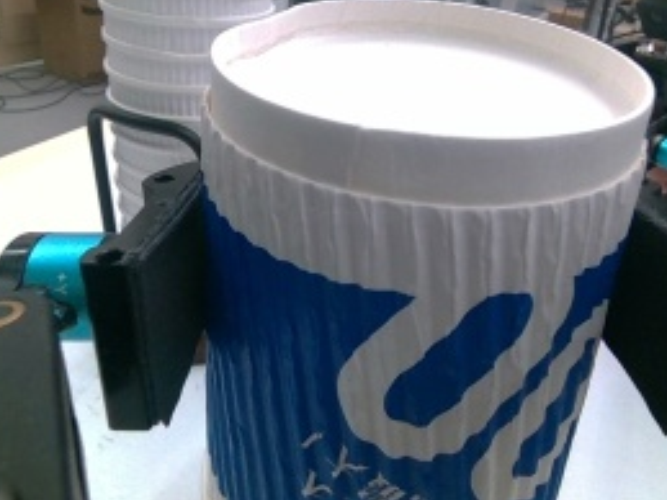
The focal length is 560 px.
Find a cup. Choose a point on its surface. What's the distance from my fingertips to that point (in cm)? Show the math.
Where the fingertips would meet: pixel (394, 224), depth ≈ 11.2 cm
Cup: pixel (415, 271), depth ≈ 6.3 cm
Ahead = object depth - fingertip depth = 6.3 - 11.2 = -4.9 cm
Right of the fingertips ≈ -0.2 cm
Down from the fingertips ≈ 0.2 cm
Straight-line distance = sqrt(ahead^2 + right^2 + down^2) = sqrt((-4.9)^2 + (-0.2)^2 + 0.2^2) = 4.9 cm
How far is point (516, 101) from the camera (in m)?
0.07
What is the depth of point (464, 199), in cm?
6.1
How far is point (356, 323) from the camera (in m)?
0.07
